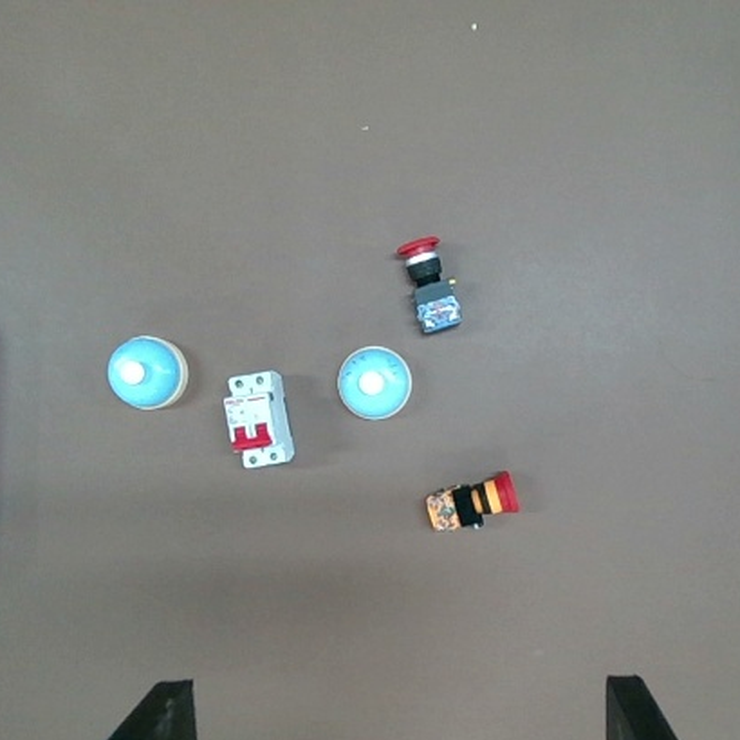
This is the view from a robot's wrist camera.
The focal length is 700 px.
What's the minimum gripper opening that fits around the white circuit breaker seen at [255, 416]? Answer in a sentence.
For the white circuit breaker seen at [255, 416], the width is 4.8 cm.
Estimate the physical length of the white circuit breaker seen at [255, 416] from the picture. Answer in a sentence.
The longest side of the white circuit breaker seen at [255, 416] is approximately 7.5 cm.
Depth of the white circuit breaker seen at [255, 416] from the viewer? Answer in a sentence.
The estimated depth of the white circuit breaker seen at [255, 416] from the camera is 55.9 cm.
